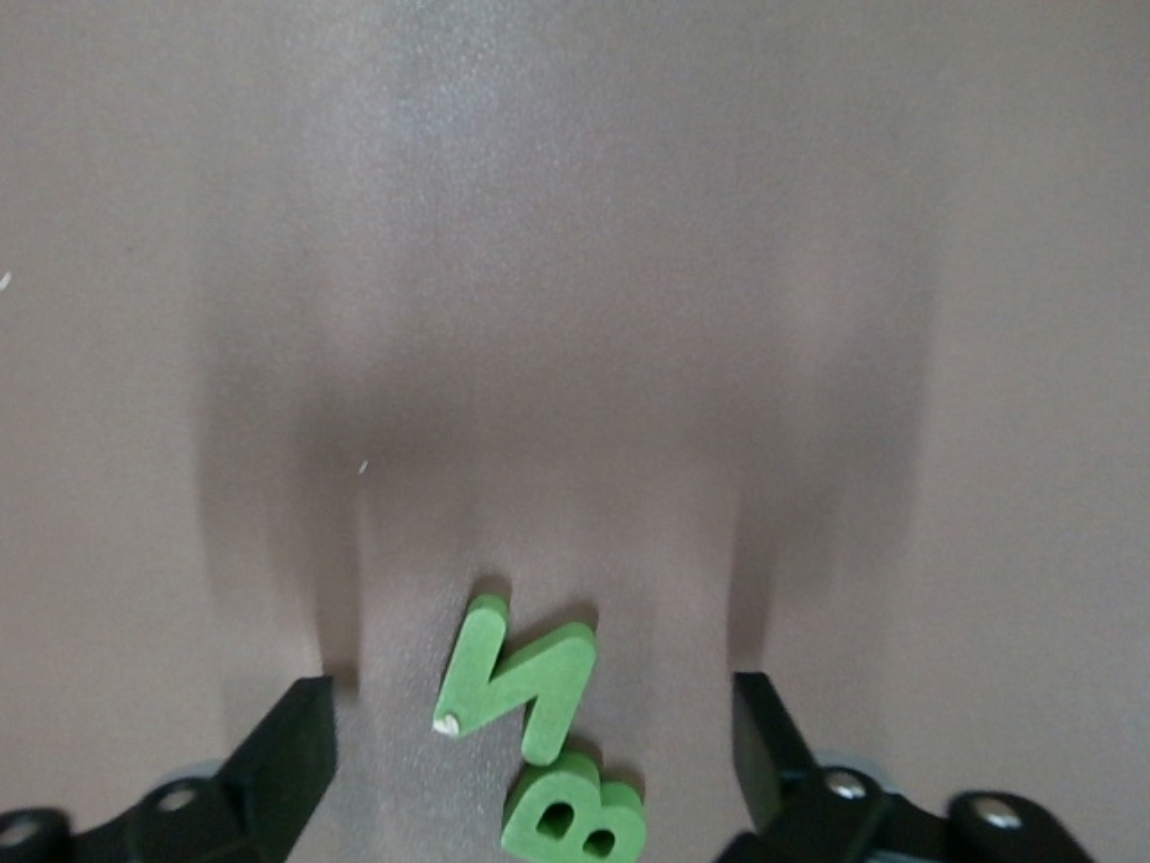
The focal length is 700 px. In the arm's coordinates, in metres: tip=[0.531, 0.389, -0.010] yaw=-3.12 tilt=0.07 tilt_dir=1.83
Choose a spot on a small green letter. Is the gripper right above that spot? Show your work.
Small green letter: pixel (545, 678)
Spot straight below the gripper: (533, 687)
Offset right in the picture ≈ 0.003 m
Offset up in the picture ≈ 0.010 m
Picture right, in the arm's axes = (cos(yaw), sin(yaw)) = (cos(-3.12), sin(-3.12)) = (-1.000, -0.022)
Picture up, in the arm's axes = (-sin(yaw), cos(yaw)) = (0.022, -1.000)
Move = offset right × picture right + offset up × picture up = 0.003 × (-1.000, -0.022) + 0.010 × (0.022, -1.000) = (-0.003, -0.010) m
Target = tip + move = (0.531, 0.389) + (-0.003, -0.010) = (0.528, 0.379) m
Distance to move = √((-0.003)² + (-0.010)²) = 0.010 m
Lined up (within 0.02 m)? 0.010 < 0.02, so yes
